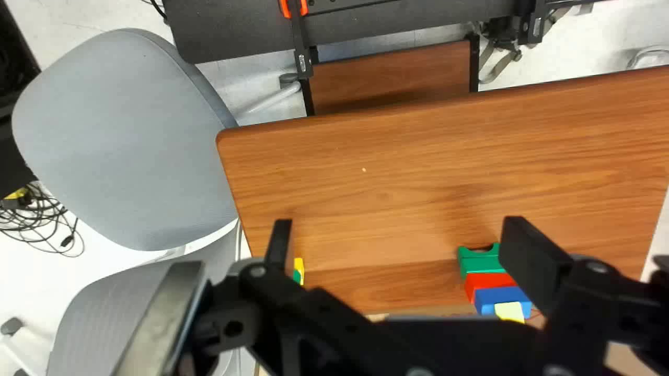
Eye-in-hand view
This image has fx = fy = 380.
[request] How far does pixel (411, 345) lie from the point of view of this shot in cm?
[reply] It's 8.3cm away.
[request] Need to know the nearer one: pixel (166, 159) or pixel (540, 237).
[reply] Pretty sure it's pixel (540, 237).
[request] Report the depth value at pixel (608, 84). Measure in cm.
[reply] Somewhere near 46.1cm.
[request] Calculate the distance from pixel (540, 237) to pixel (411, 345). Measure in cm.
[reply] About 8.1cm.
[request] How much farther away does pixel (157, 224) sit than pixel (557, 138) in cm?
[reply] Pixel (157, 224) is 45.5cm farther back.
